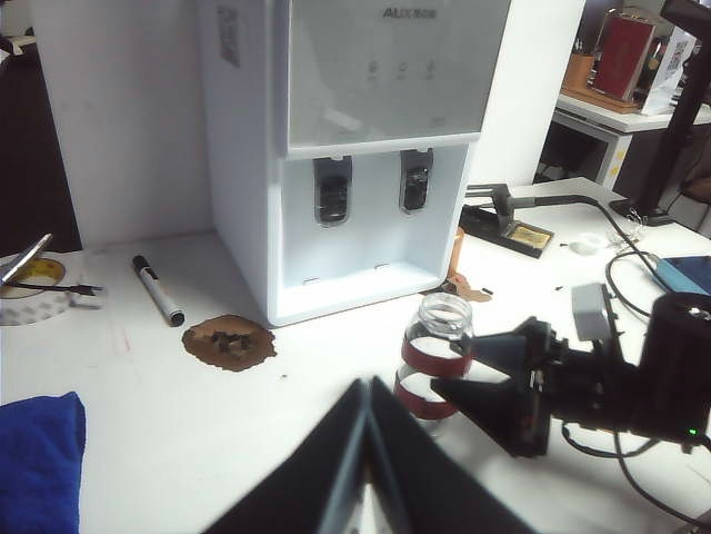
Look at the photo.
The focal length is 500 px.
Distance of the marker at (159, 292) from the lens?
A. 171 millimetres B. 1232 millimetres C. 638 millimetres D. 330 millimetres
C. 638 millimetres
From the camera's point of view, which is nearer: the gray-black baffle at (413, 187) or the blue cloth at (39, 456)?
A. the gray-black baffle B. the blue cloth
B. the blue cloth
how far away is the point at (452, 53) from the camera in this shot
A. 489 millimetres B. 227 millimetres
A. 489 millimetres
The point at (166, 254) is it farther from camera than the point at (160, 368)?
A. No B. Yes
B. Yes
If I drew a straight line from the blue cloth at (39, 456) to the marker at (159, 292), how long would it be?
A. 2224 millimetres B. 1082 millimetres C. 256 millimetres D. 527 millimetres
C. 256 millimetres
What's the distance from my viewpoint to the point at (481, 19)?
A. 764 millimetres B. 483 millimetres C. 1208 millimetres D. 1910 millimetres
B. 483 millimetres
